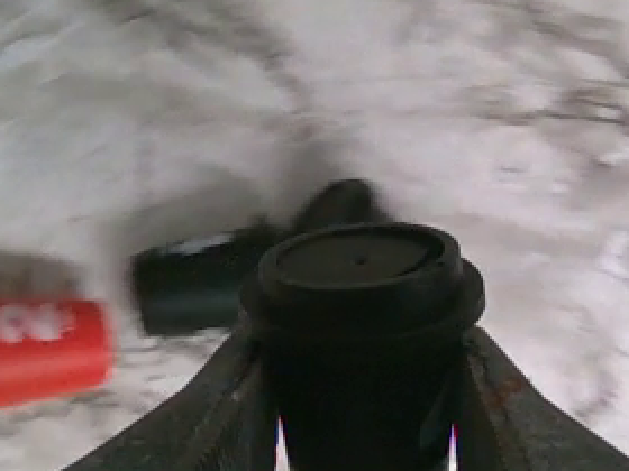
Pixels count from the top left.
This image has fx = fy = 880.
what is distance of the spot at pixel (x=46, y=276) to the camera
Depth: 0.255 meters.
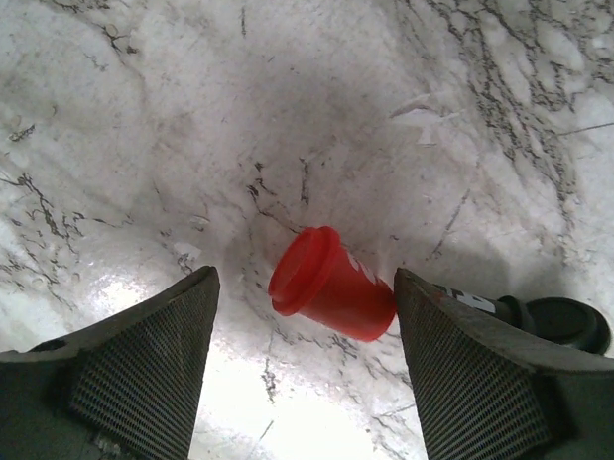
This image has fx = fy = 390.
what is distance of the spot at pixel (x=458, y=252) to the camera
Depth: 0.165 meters.
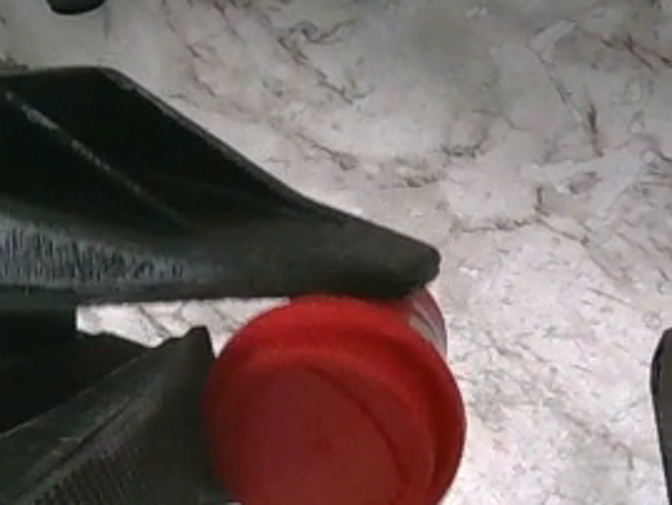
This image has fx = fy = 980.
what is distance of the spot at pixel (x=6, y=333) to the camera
Depth: 0.179 meters.
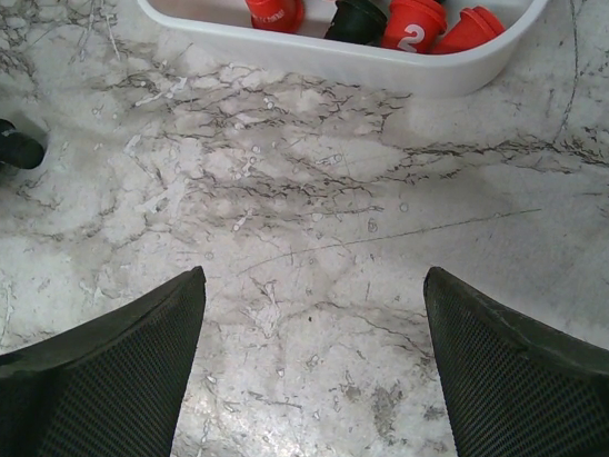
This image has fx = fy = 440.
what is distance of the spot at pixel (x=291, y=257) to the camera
Depth: 0.280 meters.
